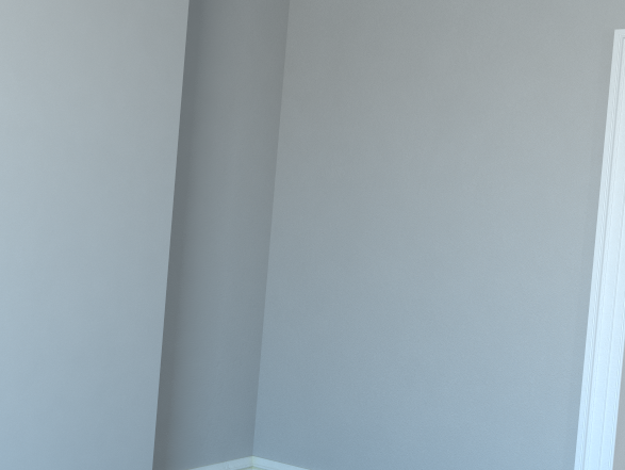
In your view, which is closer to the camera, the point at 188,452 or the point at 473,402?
the point at 473,402

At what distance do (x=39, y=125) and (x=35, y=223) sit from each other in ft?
0.97

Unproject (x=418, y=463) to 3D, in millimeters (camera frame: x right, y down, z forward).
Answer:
(433, 928, 3790)

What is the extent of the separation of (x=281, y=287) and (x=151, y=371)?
1.02 m

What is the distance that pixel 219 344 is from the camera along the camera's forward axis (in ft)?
13.4

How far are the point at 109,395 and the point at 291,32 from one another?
1.91 metres

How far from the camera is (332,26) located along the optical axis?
417 cm

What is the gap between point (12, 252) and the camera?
288 cm

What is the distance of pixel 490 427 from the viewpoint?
3615 millimetres

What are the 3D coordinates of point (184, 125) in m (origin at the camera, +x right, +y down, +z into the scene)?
(-0.51, -0.44, 3.83)

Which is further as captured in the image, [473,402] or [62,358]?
[473,402]

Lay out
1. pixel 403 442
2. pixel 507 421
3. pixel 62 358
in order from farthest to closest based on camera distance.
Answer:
pixel 403 442
pixel 507 421
pixel 62 358

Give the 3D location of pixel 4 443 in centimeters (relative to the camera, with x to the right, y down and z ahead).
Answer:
(-93, 63, 289)

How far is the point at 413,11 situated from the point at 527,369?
1541 mm

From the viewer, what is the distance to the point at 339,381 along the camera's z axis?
404cm

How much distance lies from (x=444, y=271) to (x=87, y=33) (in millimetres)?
1627

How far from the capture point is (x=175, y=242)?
150 inches

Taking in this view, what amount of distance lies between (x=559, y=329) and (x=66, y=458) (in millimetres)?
1803

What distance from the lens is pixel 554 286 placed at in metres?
3.50

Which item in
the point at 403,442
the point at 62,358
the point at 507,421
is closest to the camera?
the point at 62,358

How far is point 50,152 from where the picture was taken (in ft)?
9.74

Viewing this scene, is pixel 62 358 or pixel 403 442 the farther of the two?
pixel 403 442

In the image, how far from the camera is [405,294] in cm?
388
